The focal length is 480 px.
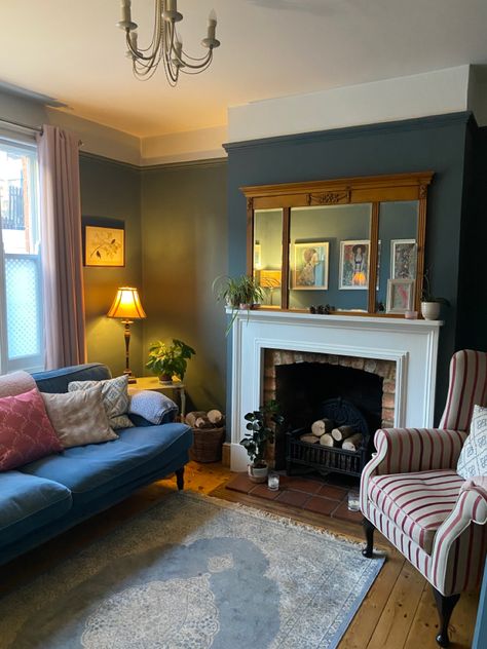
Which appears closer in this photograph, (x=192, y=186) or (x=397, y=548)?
(x=397, y=548)

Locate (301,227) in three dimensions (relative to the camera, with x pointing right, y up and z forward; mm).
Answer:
(413, 691, 3447)

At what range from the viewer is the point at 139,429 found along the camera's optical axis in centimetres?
326

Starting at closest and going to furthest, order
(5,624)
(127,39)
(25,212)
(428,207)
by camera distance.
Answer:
1. (127,39)
2. (5,624)
3. (428,207)
4. (25,212)

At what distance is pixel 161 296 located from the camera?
4488 mm

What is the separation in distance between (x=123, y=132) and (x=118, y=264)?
115 cm

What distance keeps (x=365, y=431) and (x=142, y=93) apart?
282 cm

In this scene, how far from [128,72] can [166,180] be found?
1.44 metres

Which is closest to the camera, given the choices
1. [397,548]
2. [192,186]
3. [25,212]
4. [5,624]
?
[5,624]

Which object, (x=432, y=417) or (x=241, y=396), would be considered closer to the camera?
(x=432, y=417)

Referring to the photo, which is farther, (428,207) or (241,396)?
(241,396)

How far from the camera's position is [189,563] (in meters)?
2.53

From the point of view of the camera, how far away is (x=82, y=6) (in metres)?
2.21

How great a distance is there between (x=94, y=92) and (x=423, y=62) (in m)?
2.13

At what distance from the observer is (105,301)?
421 cm

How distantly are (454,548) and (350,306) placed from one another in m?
1.68

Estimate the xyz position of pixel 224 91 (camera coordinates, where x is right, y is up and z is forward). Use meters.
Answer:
(-0.13, 1.56, 3.25)

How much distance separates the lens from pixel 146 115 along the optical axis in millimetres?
3771

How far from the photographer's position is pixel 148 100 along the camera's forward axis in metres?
3.42

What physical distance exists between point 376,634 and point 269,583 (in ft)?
1.77

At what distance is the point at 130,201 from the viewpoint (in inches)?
174

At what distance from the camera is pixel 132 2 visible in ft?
7.16

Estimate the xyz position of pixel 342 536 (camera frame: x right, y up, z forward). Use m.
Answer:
(0.58, -1.24, 2.84)
